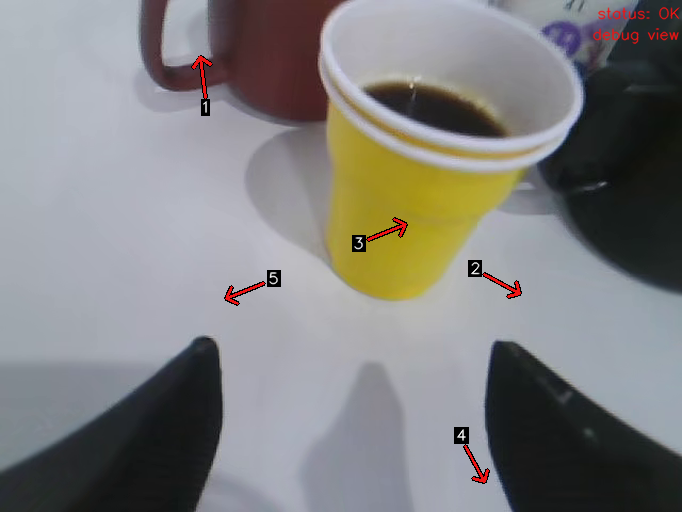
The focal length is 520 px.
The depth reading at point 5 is 18.1 cm.
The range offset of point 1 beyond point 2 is 7.0 cm.
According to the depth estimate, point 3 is 15.4 cm from the camera.
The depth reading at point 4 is 15.4 cm.
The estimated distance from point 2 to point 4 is 7.3 cm.
